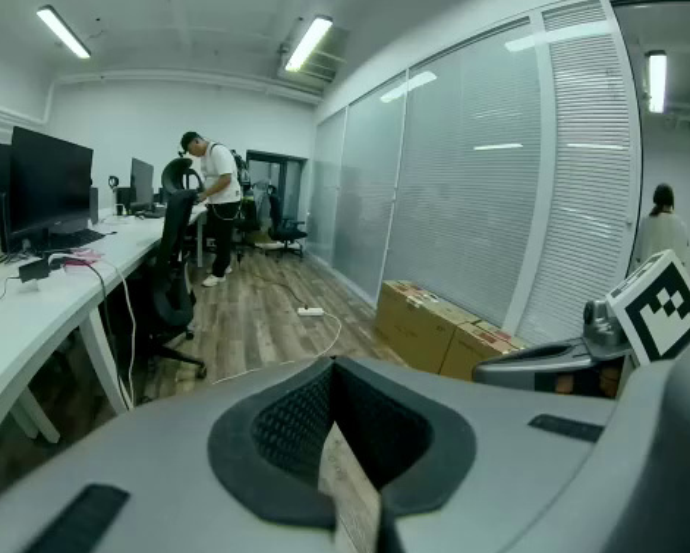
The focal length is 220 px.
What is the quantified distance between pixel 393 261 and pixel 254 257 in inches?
91.58

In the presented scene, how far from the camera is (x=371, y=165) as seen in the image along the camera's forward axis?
2.276m

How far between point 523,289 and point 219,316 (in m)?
2.185

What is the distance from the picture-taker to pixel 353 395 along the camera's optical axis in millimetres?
91

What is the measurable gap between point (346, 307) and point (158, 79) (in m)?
4.595

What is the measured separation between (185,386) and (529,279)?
2.002 meters

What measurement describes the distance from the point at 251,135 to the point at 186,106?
1.242m

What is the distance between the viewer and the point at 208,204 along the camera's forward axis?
6.573 feet

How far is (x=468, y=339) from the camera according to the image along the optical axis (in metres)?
1.158

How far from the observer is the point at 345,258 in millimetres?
2951

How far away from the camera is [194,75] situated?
2207 mm

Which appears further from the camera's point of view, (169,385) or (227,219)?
(227,219)

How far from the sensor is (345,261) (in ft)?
9.695

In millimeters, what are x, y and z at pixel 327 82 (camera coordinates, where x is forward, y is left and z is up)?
(3057, 260, 3415)

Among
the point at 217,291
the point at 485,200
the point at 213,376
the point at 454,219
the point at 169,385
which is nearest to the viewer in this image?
the point at 169,385

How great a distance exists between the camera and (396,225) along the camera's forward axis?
203.1 centimetres

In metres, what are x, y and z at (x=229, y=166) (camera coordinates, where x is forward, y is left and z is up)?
(1.824, 1.127, 1.061)

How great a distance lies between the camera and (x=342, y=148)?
111.74 inches

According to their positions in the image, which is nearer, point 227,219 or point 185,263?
point 185,263

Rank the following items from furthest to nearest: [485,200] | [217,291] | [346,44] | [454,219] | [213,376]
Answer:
[346,44] > [217,291] > [454,219] > [485,200] > [213,376]

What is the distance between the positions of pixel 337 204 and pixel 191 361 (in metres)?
2.610

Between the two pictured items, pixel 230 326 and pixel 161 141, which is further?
pixel 161 141

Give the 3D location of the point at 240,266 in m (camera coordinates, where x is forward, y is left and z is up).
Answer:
(2.897, 1.452, 0.124)
